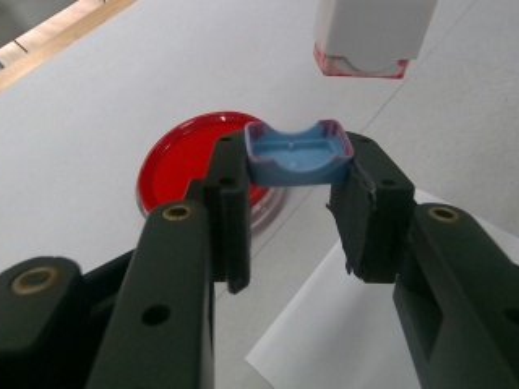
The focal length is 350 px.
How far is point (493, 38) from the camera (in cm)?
21.2
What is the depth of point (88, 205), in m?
0.203
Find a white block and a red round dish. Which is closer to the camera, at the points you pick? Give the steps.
White block: pixel (373, 38), depth ≈ 8.3 cm
Red round dish: pixel (188, 166), depth ≈ 18.6 cm
Depths: 8.3 < 18.6
Answer: white block
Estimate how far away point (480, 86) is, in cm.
19.1
